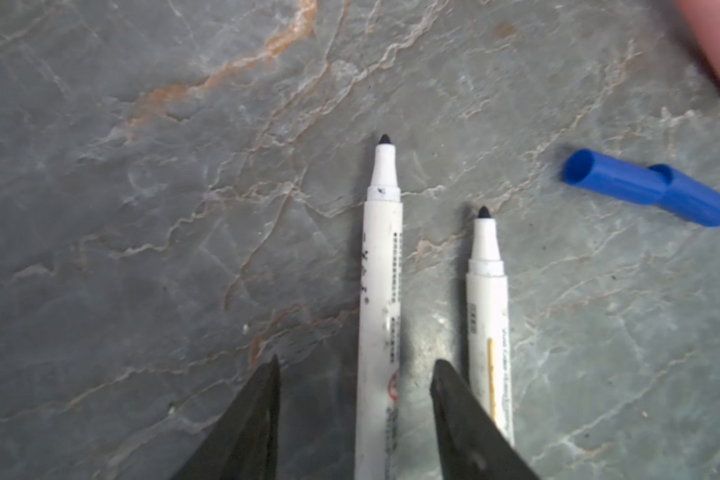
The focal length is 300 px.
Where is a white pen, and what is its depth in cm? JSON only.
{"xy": [376, 422], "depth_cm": 9.6}
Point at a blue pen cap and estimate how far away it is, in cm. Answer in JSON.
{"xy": [692, 200], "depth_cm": 11.7}
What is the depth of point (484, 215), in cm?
10.9
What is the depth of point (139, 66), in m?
0.10
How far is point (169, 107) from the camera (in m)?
0.10
